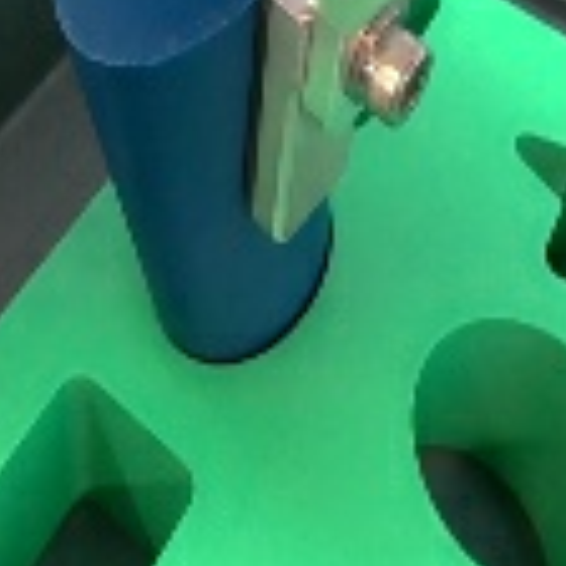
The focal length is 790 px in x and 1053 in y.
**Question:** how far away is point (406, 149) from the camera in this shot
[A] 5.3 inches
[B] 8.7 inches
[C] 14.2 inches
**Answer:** [B] 8.7 inches

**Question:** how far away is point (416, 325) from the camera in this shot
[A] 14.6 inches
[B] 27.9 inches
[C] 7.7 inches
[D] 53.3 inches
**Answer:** [C] 7.7 inches

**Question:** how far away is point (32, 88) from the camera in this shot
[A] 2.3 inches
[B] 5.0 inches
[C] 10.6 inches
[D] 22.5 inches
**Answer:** [C] 10.6 inches

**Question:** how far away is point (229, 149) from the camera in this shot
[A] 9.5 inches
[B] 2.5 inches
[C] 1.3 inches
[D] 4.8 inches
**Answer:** [D] 4.8 inches

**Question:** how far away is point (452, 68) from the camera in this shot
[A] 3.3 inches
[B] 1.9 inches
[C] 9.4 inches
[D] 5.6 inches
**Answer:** [C] 9.4 inches

